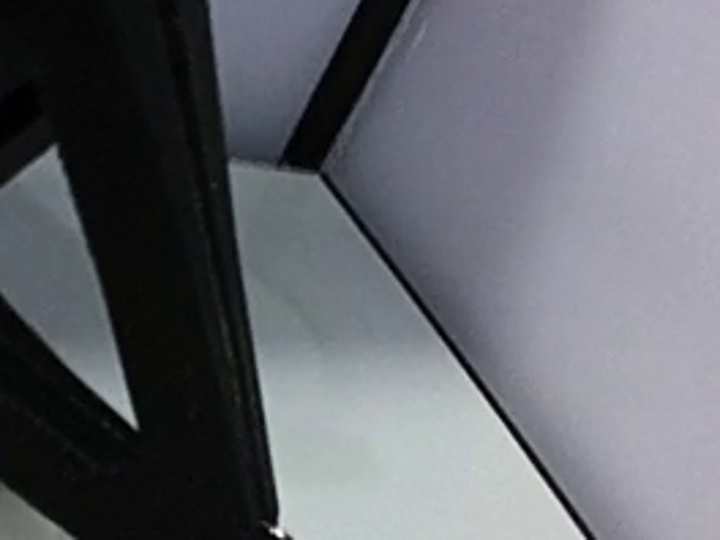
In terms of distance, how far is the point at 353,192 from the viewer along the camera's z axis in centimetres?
89.9

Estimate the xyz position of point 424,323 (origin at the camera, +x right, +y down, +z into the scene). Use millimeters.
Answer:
(52, 43, 761)

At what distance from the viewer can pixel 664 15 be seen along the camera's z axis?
64.8 centimetres

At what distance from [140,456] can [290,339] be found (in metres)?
0.547

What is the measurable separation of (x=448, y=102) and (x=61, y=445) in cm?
74.1

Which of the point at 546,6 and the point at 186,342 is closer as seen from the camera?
the point at 186,342

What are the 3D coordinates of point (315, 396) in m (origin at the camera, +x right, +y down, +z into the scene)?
(-0.029, 0.083, 0.609)

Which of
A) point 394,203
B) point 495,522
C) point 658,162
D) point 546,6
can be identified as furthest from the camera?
point 394,203

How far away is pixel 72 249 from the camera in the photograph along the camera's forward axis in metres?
0.592

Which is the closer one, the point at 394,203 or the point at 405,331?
the point at 405,331

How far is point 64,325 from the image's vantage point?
0.527m

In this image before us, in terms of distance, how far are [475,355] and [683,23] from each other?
31.3 centimetres

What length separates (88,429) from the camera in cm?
10.7

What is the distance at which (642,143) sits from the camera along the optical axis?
662 millimetres

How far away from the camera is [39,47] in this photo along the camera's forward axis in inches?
3.51

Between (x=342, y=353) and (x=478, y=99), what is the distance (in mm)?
262

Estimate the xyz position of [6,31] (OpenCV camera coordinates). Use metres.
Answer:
(-0.036, -0.024, 0.088)

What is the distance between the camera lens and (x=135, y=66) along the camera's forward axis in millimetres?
93

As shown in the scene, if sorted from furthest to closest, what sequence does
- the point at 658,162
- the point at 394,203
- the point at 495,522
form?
1. the point at 394,203
2. the point at 658,162
3. the point at 495,522

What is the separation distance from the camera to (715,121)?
61.6 cm

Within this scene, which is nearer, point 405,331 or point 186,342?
point 186,342

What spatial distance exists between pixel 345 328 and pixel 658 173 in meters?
0.256

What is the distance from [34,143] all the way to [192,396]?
0.151ft
